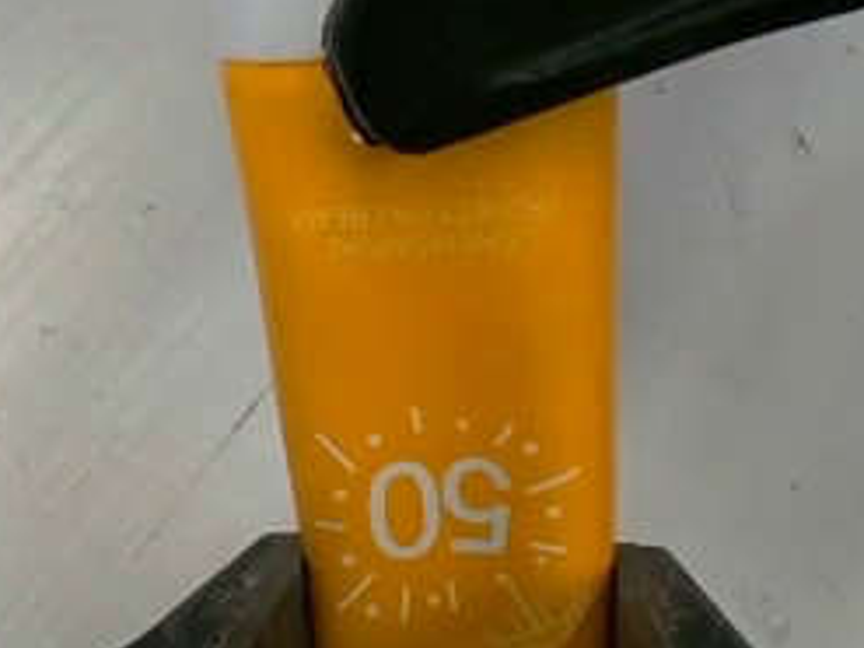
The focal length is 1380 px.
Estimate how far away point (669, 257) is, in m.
0.263
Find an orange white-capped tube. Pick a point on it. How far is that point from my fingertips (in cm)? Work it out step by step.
Where the fingertips would meet: pixel (462, 575), depth ≈ 14.9 cm
Orange white-capped tube: pixel (435, 285), depth ≈ 12.1 cm
Ahead = object depth - fingertip depth = 12.1 - 14.9 = -2.8 cm
Right of the fingertips ≈ -0.1 cm
Down from the fingertips ≈ -2.9 cm
Straight-line distance = √(ahead² + right² + down²) = √((-2.8)² + (-0.1)² + (-2.9)²) = 4.0 cm
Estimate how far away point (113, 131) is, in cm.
22.3
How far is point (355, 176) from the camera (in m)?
0.118
